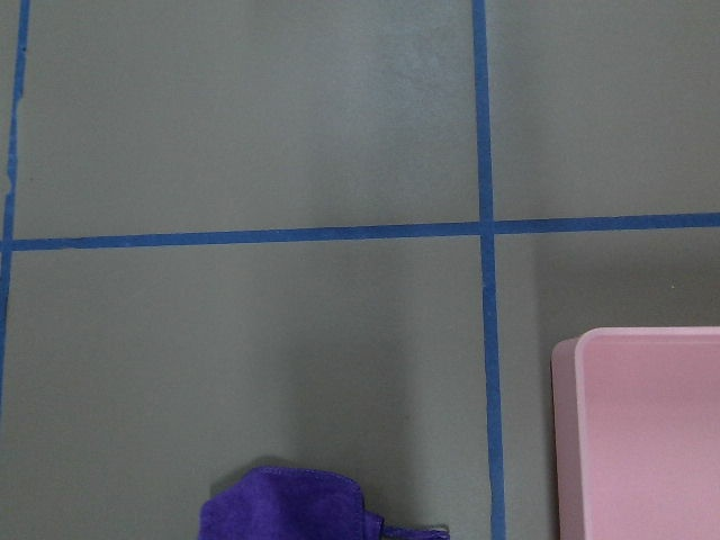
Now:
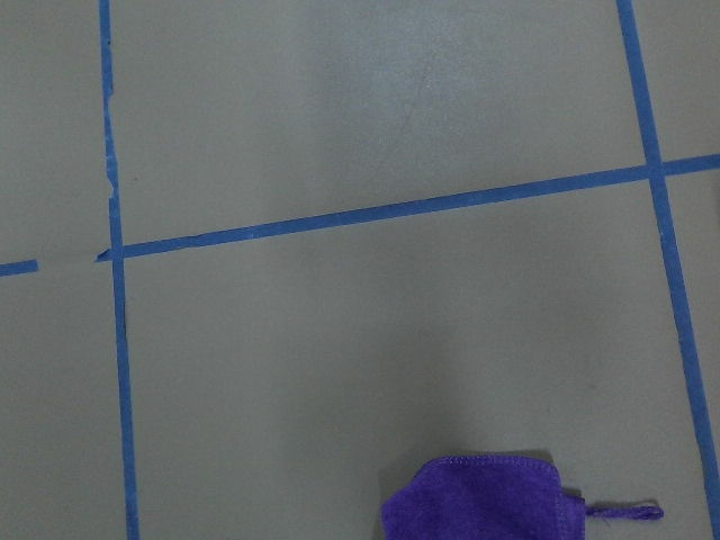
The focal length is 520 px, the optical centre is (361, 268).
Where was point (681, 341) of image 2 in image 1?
[487, 385]
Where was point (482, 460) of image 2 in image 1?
[299, 473]
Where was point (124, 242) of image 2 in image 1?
[14, 236]
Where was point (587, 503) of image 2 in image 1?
[387, 522]
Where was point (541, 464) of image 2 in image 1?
[349, 481]
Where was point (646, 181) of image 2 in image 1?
[477, 237]
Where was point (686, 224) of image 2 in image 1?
[507, 279]
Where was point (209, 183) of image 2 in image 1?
[97, 191]
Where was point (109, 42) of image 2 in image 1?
[26, 49]
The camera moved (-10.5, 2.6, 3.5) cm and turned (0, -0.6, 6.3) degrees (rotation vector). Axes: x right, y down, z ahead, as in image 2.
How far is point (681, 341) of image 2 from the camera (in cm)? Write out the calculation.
Match in image 1: (487, 385)
Lens distortion: small
Without the rotation = (487, 385) rotated by (0, 0.6, -6.3) degrees = (505, 370)
Shift in x = 505 - 681 = -176 px
Pixels from centre = 505 - 361 = 144 px
Depth = (focal length * move right - pixels from centre * move ahead) / shift = (520 * (-10.5) - 144 * 3.5) / (-176) = (-5460 - 504) / (-176) = -5964 / (-176) = 33.9 cm
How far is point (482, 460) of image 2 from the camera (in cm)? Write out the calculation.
Match in image 1: (299, 473)
Lens distortion: small
Without the rotation = (299, 473) rotated by (0, 0.6, -6.3) degrees = (327, 478)
Shift in x = 327 - 482 = -155 px
Pixels from centre = 327 - 361 = -34 px
Depth = (focal length * move right - pixels from centre * move ahead) / shift = (520 * (-10.5) - (-34) * 3.5) / (-155) = (-5460 - (-119)) / (-155) = -5341 / (-155) = 34.5 cm
